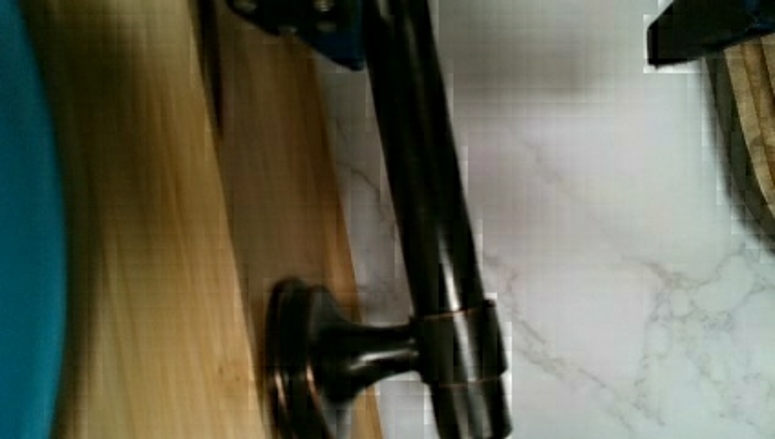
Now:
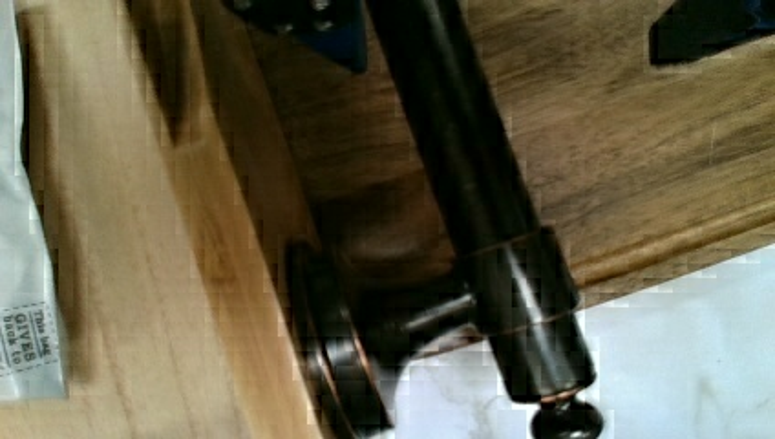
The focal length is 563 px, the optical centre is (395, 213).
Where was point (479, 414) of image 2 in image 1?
out of view
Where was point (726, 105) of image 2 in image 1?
out of view
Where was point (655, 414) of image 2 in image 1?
out of view
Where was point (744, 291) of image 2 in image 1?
out of view
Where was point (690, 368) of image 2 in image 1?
out of view
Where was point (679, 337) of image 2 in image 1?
out of view
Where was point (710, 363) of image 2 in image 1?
out of view
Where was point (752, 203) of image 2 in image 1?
out of view
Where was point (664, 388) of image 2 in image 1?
out of view
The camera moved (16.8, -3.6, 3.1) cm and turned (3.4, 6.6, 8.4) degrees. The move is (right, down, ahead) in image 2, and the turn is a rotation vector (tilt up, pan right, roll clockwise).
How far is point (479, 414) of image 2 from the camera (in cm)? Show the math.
Match in image 1: out of view, so can't triangulate
Depth ≈ 21.1 cm
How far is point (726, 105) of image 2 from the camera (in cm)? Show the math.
Match in image 1: out of view, so can't triangulate
Depth ≈ 20.3 cm
